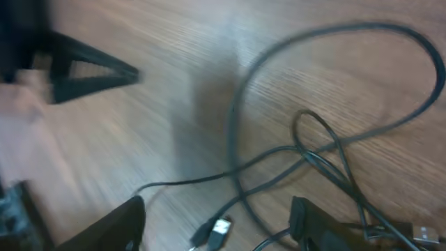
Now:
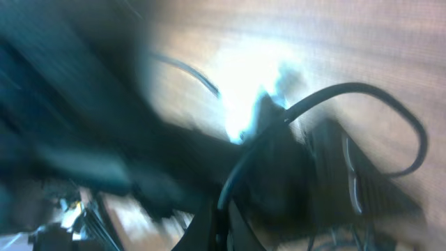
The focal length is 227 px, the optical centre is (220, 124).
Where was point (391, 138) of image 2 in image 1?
[360, 73]
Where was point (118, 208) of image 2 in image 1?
[44, 195]
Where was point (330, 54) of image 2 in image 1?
out of view
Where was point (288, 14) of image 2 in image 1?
out of view
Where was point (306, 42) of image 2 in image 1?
out of view
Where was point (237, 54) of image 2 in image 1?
out of view
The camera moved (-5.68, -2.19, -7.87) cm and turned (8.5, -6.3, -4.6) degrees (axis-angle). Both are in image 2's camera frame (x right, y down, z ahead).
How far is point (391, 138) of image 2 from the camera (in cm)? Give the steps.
Same point in image 1: (360, 73)
Lens distortion: small
Corrected for the turn = (360, 73) rotated by (-8.5, 6.3, 4.6) degrees = (396, 118)
Parallax in y = 118 − 138 = -20 px
Pixels from centre = 118 − 124 = -6 px
Depth = (focal length × move down − pixels from centre × move ahead) ÷ parallax = (227 × (-2.19) − (-6) × (-7.87)) ÷ (-20) = (-497.13 − 47.22) ÷ (-20) = -544.35 ÷ (-20) = 27.2 cm
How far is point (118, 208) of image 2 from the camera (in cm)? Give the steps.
Same point in image 1: (44, 195)
Lens distortion: small
Corrected for the turn = (44, 195) rotated by (-8.5, 6.3, 4.6) degrees = (67, 213)
Parallax in x = 67 − 118 = -51 px
Pixels from centre = 67 − 220 = -153 px
Depth = (focal length × move right − pixels from centre × move ahead) ÷ parallax = (227 × (-5.68) − (-153) × (-7.87)) ÷ (-51) = (-1289.36 − 1204.11) ÷ (-51) = -2493.47 ÷ (-51) = 48.9 cm
